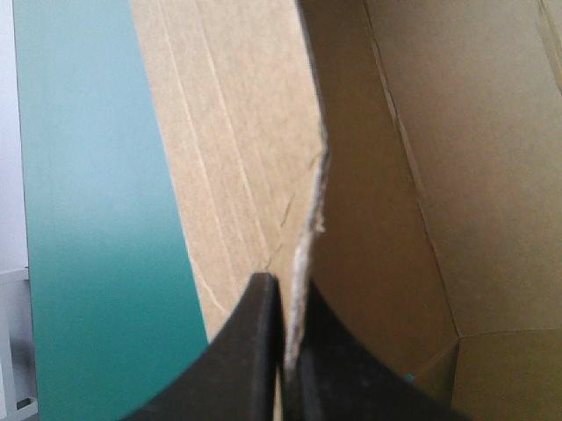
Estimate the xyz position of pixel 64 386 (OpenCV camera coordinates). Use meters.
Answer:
(-0.215, 0.200, 0.443)

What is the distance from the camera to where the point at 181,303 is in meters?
0.370

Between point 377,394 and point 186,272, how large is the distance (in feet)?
1.045

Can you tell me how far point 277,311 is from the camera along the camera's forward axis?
9.8cm

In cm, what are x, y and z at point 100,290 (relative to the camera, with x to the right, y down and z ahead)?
(-16.7, 9.6, 41.2)

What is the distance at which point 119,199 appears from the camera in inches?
15.66

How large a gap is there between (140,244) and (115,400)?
0.501ft

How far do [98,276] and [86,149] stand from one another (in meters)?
0.121

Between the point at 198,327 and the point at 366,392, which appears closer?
the point at 366,392

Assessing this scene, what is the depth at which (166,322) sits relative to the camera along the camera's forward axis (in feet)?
1.237

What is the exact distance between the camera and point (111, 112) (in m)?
0.398

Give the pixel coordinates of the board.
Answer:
(237, 132)

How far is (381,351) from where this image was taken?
0.186 m

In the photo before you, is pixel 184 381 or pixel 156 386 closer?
pixel 184 381

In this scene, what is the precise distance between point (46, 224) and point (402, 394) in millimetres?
459

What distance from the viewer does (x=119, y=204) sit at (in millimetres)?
398

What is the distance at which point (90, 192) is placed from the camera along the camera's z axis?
415 millimetres

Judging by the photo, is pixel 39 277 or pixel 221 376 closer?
pixel 221 376
